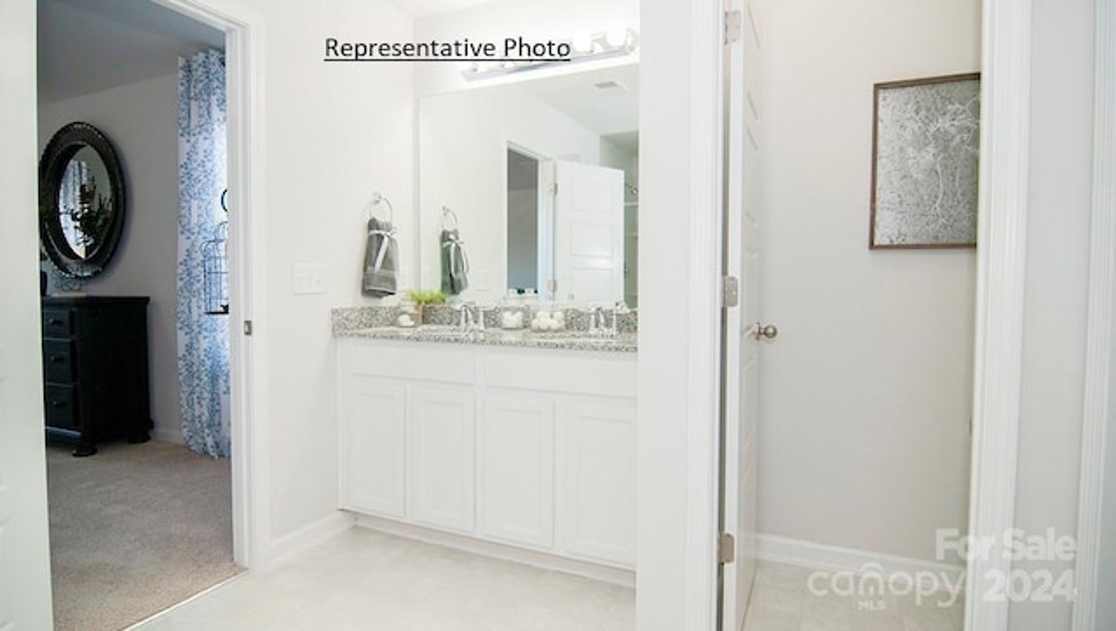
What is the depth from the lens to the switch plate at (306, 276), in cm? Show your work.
Edge pixels: (292, 278), (326, 278)
True size across the view ≈ 14.5 cm
Size in the image = 326 − 292 = 34 px
Focal length ≈ 590 px
Distance from the camera = focal length × true size / size in the image = 590 × 14.5 / 34 = 251.6 cm
